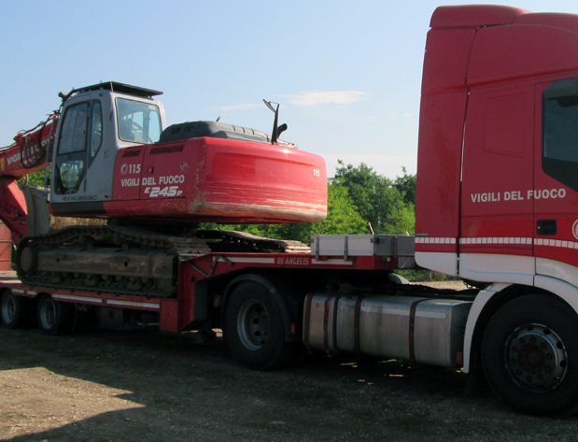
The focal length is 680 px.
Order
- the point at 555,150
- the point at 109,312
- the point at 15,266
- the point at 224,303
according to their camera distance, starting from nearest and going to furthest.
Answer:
the point at 555,150
the point at 224,303
the point at 109,312
the point at 15,266

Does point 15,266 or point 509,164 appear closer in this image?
point 509,164

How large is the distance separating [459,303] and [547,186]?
5.74 ft

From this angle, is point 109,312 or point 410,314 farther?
point 109,312

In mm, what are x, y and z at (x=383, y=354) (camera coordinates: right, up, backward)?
(1105, -1549, -7934)

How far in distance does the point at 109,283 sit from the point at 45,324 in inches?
93.7

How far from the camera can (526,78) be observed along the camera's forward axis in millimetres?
6620

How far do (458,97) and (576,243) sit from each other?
2047mm

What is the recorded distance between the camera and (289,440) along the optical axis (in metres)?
6.11

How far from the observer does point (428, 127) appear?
291 inches

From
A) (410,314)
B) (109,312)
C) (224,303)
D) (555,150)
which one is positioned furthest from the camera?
(109,312)

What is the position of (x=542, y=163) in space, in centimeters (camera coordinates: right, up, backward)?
(247, 55, -641)

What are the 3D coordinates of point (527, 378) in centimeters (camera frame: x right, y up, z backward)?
(230, -152, -645)

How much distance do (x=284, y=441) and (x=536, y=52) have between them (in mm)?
4435

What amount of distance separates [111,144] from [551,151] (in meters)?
7.70

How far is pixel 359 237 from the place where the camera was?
27.0ft

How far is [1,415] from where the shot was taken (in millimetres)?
7212

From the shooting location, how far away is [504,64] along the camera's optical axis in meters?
6.80

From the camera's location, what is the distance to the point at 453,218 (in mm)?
7151

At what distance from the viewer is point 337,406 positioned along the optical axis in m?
7.28

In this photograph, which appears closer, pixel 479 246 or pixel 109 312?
pixel 479 246

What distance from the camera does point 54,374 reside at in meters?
9.36

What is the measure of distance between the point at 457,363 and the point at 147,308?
17.6ft
